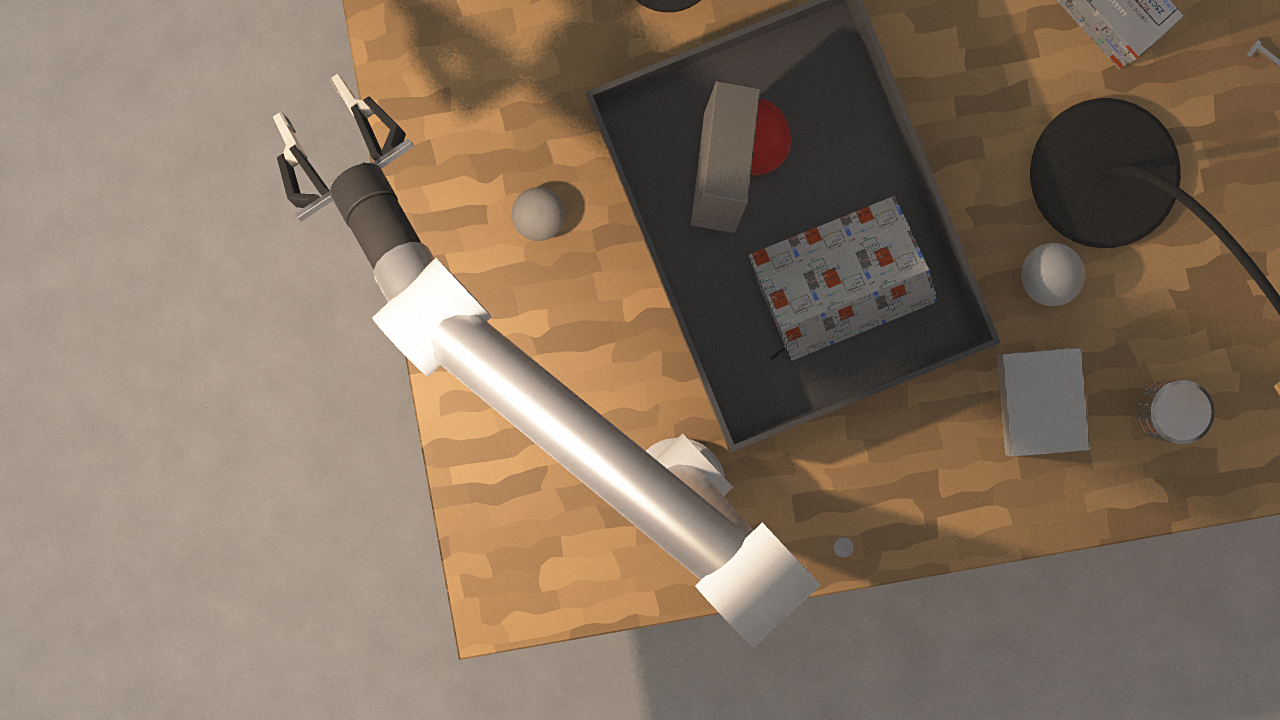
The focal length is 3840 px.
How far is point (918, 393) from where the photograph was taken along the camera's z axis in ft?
13.35

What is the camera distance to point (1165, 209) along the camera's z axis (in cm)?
405.1

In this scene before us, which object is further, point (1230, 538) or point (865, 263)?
point (1230, 538)

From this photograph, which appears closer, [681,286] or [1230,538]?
[681,286]

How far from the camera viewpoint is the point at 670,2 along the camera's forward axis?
4.04 metres

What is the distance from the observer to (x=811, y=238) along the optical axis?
13.143ft

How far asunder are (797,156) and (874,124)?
3.48 inches

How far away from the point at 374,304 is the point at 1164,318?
1068 millimetres

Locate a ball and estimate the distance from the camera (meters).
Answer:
(1053,274), 4.002 meters

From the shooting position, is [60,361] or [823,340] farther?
[60,361]

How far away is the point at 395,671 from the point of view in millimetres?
4674

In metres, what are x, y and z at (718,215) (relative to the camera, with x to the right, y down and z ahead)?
(0.080, -0.147, 3.899)

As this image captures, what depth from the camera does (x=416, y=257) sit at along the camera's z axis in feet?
11.88

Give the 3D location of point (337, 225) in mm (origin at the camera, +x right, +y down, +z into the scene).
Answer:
(-369, -164, 4674)

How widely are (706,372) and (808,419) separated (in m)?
0.16

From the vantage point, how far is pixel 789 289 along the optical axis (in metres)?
3.98

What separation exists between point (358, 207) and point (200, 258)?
3.430 ft

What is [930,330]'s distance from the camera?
160.06 inches
